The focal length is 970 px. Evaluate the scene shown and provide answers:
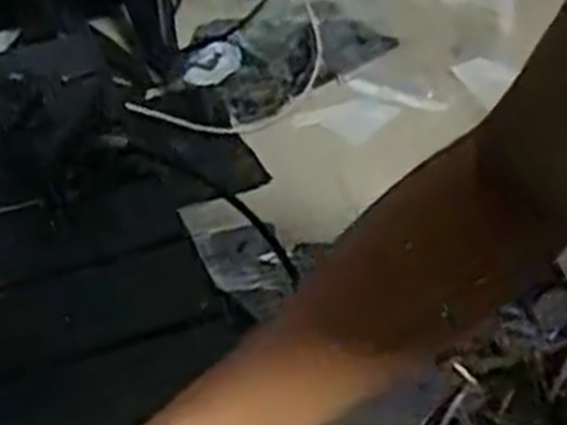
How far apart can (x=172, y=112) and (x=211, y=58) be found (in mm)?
129

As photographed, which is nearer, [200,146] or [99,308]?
[99,308]

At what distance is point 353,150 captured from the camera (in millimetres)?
1280

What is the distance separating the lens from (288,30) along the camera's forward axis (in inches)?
53.33

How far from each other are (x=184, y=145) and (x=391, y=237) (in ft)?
2.70

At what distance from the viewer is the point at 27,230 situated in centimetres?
53.0

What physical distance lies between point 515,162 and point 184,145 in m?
0.83

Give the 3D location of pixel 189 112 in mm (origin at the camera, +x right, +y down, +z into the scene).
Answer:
(-125, -132, 1283)

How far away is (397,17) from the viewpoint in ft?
4.91

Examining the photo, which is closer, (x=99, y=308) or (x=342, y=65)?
(x=99, y=308)

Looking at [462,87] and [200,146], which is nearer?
[200,146]

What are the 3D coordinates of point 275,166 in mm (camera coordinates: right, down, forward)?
(-11, -59, 1243)

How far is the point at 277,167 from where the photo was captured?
1.24m

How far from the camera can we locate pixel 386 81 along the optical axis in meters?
1.37

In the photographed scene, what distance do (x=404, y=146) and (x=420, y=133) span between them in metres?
0.03

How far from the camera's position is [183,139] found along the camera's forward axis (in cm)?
119.3

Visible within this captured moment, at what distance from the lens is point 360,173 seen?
1262mm

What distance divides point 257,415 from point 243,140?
0.92 metres

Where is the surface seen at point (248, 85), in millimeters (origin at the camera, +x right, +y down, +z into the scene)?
(-48, -173, 1328)

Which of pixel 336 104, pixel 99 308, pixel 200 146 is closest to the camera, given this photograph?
pixel 99 308

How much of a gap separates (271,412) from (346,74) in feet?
3.42

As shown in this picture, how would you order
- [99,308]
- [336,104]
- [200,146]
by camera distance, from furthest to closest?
[336,104]
[200,146]
[99,308]

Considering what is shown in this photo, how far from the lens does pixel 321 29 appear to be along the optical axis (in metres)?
1.36
